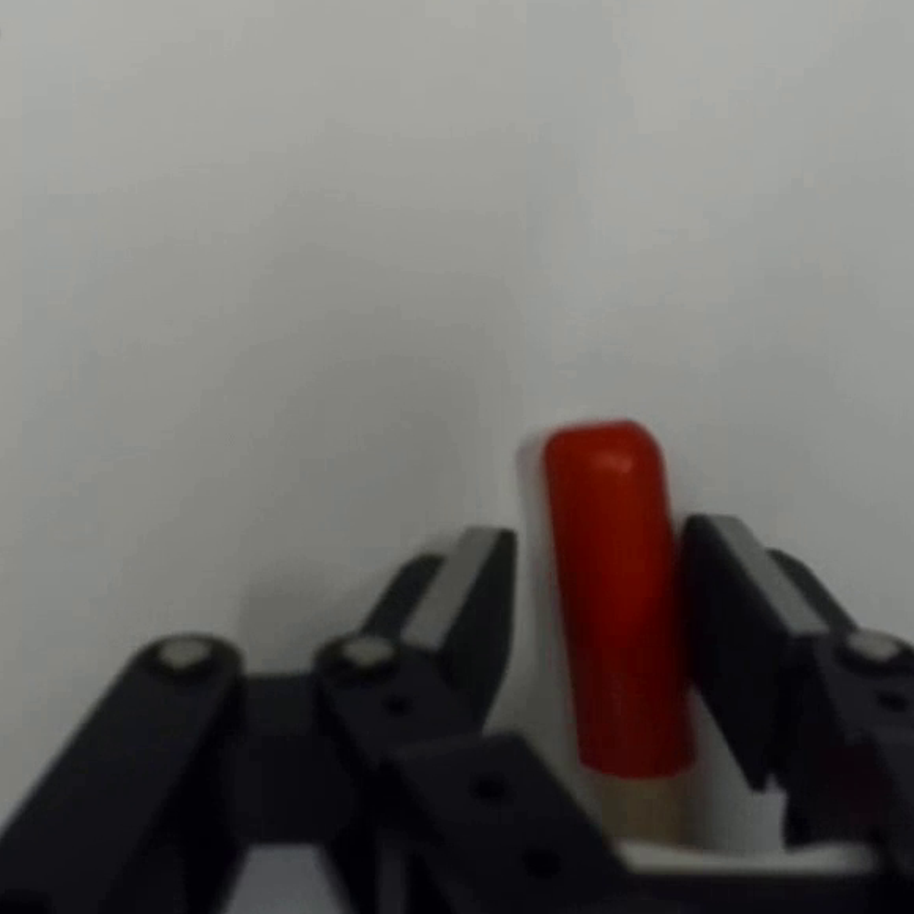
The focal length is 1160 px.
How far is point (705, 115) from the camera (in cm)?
16.5
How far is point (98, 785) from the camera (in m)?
0.10
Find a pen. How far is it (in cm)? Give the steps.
Pixel: (624, 624)
Endpoints: (559, 643), (683, 627)
Span in pixels = sqrt((683 - 559)^2 + (643 - 627)^2) = 125 px
Physical span: about 1.7 cm
Distance = focal length * physical span / span in pixels = 1160 * 1.7 / 125 = 15.8 cm
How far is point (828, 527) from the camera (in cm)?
17.2
